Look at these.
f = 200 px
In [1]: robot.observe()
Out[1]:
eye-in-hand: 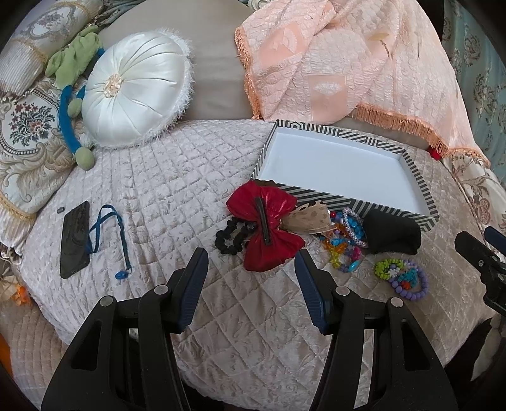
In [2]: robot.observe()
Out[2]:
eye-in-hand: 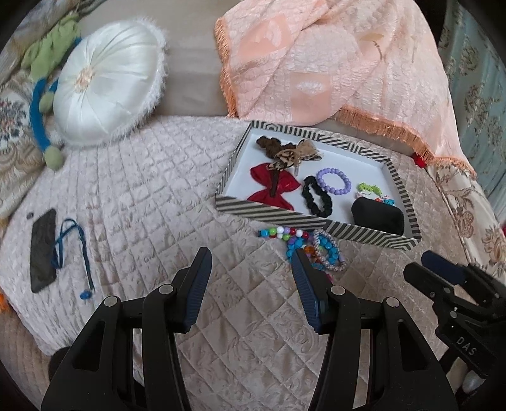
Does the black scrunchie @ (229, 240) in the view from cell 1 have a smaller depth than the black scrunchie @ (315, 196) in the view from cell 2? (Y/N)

Y

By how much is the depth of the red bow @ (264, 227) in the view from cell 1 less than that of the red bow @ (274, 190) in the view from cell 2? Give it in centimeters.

7.1 centimeters

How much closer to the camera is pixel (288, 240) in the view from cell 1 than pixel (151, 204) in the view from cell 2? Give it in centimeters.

7.3 centimeters

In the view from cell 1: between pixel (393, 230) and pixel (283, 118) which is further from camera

pixel (283, 118)

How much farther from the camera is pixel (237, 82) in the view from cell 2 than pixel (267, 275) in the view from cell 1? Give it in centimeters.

19.4 centimeters

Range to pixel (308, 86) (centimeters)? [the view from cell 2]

39.0 centimeters

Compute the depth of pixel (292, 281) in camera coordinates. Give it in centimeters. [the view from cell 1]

20.5 centimeters

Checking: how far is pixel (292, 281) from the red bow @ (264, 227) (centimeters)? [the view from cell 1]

6.9 centimeters

